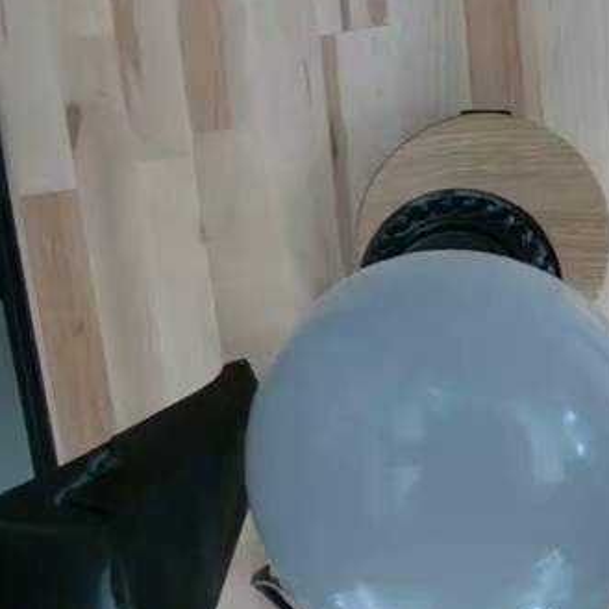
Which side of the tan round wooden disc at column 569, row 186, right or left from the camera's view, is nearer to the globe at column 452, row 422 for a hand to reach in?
left

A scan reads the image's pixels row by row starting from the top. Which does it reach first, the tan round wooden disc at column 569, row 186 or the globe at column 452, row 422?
the tan round wooden disc

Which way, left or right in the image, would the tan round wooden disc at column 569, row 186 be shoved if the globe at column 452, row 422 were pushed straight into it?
right

